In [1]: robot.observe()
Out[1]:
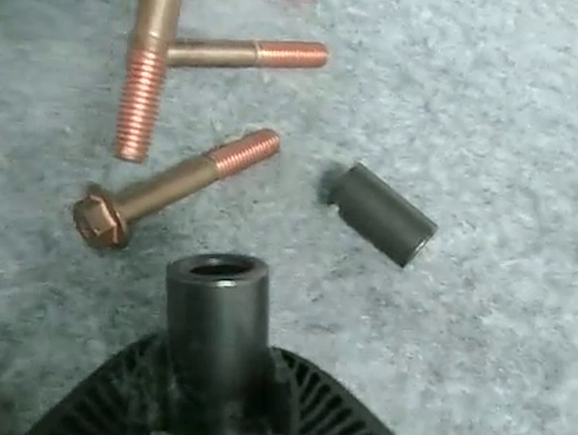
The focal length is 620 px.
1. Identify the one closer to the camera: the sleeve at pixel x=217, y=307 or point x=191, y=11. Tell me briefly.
Should be the sleeve at pixel x=217, y=307.
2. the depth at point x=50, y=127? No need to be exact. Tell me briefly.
It's 203 millimetres away.
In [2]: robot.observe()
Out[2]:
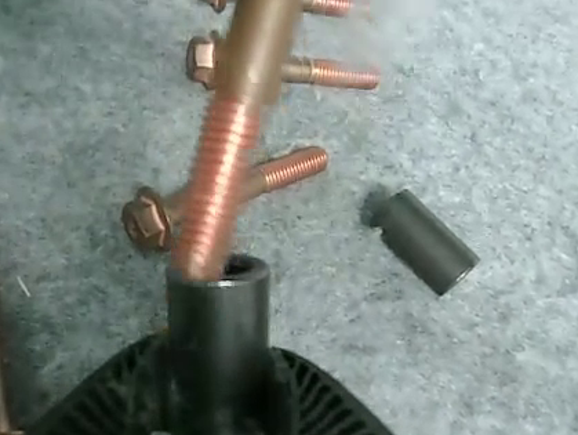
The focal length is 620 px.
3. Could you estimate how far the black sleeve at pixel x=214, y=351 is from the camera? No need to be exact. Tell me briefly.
Estimated at 110 millimetres.
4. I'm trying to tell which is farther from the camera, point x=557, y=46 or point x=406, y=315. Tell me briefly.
The more distant is point x=557, y=46.
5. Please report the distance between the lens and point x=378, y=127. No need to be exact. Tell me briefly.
It's about 240 millimetres away.
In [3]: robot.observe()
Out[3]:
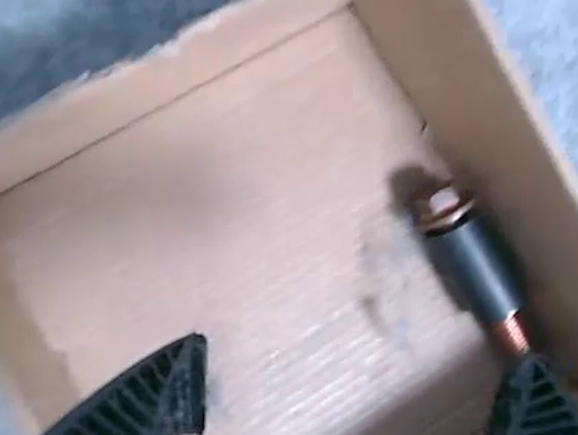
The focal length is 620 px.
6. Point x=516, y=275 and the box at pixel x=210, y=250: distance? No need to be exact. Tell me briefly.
approx 103 millimetres
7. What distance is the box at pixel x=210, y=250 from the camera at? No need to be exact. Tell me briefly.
201 millimetres, roughly.
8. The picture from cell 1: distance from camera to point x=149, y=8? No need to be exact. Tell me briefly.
Roughly 141 millimetres.
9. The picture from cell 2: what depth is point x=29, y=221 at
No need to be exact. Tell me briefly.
I'd estimate 182 millimetres.
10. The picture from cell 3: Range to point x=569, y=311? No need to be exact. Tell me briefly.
Estimated at 199 millimetres.
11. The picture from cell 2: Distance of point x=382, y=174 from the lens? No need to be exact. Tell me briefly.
228 millimetres.
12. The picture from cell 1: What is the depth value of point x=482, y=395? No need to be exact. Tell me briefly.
Looks like 188 millimetres.
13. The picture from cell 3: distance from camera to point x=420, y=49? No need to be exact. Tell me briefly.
Estimated at 200 millimetres.
